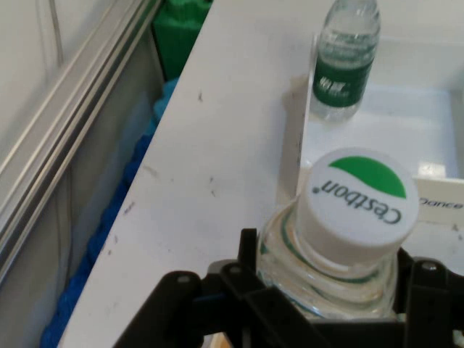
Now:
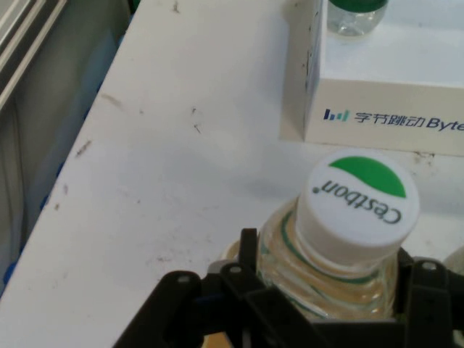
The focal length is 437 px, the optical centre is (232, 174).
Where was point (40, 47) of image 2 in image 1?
[94, 121]
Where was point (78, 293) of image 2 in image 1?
[124, 319]
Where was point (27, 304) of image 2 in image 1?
[87, 326]
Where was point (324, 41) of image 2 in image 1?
[305, 138]
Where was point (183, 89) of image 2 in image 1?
[204, 162]
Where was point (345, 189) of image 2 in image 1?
moved
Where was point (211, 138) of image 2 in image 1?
[224, 201]
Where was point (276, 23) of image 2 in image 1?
[277, 110]
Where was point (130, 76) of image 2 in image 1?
[165, 151]
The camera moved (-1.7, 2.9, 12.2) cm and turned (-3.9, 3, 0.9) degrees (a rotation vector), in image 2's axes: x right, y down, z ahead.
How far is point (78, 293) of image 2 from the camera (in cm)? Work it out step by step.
Match in image 1: (124, 319)
Lens distortion: small
Corrected for the turn = (124, 319) rotated by (3.9, -3, -0.9) degrees = (104, 290)
Parallax in x = 104 - 78 = 26 px
Pixels from centre = 104 - 232 = -128 px
Depth = (focal length × move right - pixels from centre × move ahead) / parallax = (437 × (-1.7) - (-128) × 12.2) / 26 = (-742.9 - (-1561.6)) / 26 = 818.7 / 26 = 31.5 cm
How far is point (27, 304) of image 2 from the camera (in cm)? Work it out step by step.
Match in image 1: (87, 326)
Lens distortion: small
Corrected for the turn = (87, 326) rotated by (3.9, -3, -0.9) degrees = (67, 298)
Parallax in x = 67 - 27 = 40 px
Pixels from centre = 67 - 232 = -165 px
Depth = (focal length × move right - pixels from centre × move ahead) / parallax = (437 × (-1.7) - (-165) × 12.2) / 40 = (-742.9 - (-2013)) / 40 = 1270.1 / 40 = 31.8 cm
